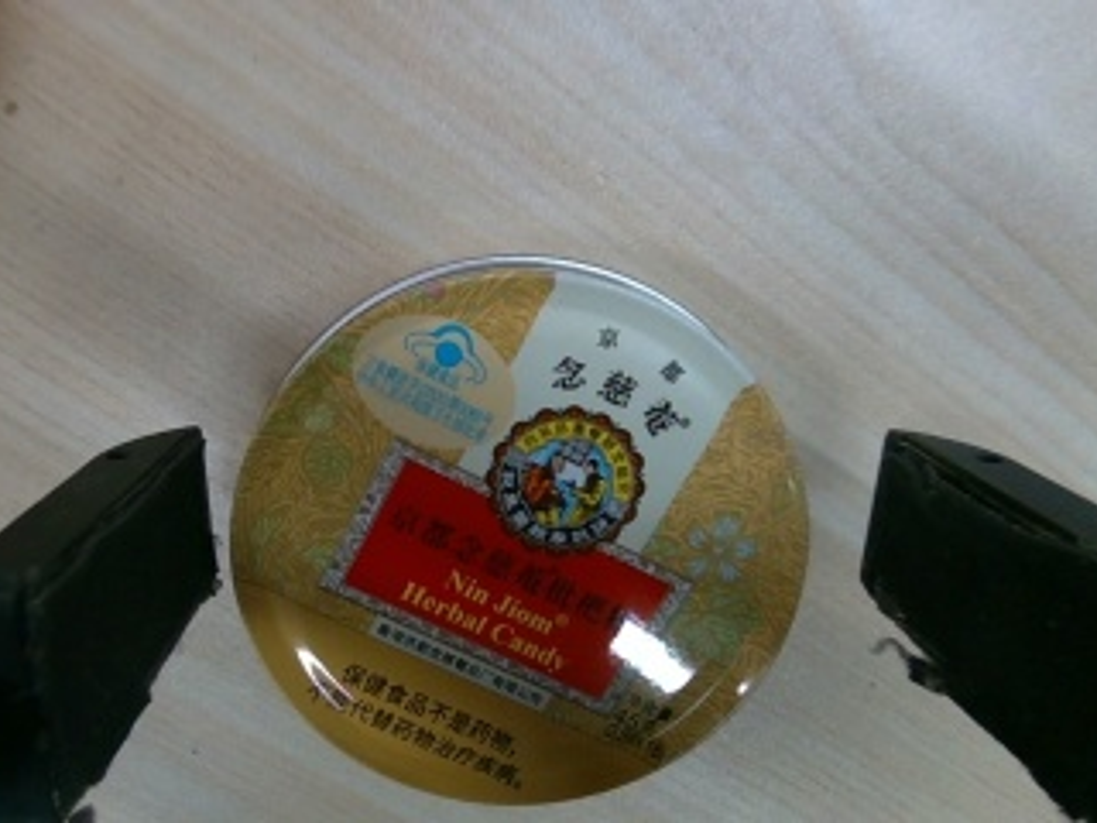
teleop here, will the tin fit between the pads at 9 centimetres open?
[A] No [B] Yes
=> B
Depth reading at the tin?
[A] 16.9 centimetres [B] 4.7 centimetres [C] 8.9 centimetres
=> C
